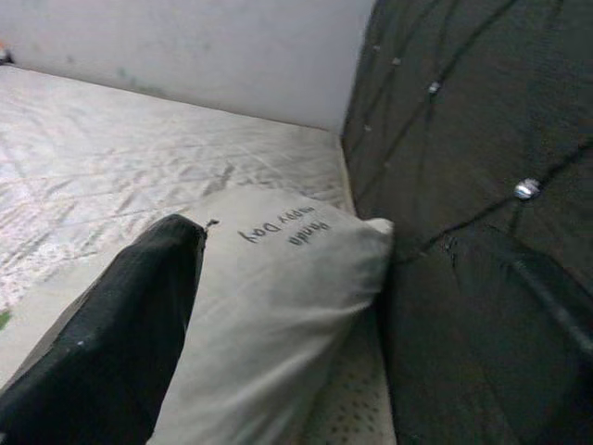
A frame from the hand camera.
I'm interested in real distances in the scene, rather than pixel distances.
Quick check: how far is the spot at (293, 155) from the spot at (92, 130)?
about 57.8 cm
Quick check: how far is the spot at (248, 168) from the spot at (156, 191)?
about 27.9 cm
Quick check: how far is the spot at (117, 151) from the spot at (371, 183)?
about 65.4 cm
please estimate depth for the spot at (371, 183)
about 83.9 cm
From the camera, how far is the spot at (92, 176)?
about 85.3 cm
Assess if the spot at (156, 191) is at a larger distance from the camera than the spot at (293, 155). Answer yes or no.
no
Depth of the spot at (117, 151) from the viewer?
about 98.1 cm
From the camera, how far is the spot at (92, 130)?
about 106.1 cm
